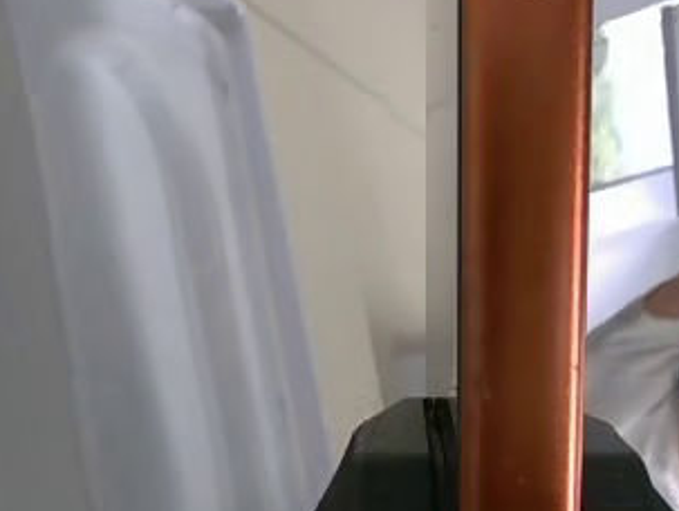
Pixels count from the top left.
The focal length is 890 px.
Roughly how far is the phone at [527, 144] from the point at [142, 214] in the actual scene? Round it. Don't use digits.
Seven inches
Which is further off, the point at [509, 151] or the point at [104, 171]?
The point at [104, 171]
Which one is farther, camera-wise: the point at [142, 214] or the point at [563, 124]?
The point at [142, 214]
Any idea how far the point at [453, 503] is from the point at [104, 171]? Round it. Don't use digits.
Six inches
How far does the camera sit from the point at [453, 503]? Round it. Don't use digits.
Three inches
